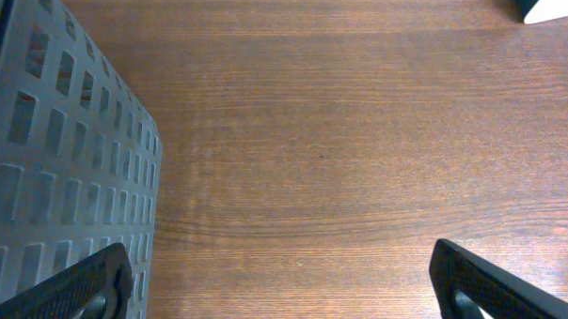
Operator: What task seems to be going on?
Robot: The gripper seems to be open above a table near a basket, but the exact task isn't clear.
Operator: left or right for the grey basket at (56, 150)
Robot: Left
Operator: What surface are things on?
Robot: A brown wooden surface
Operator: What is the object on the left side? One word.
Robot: Basket
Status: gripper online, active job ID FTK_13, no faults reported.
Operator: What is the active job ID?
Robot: FTK_13
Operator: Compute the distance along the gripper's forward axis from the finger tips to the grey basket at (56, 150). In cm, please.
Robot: Approx. 8.2 centimetres
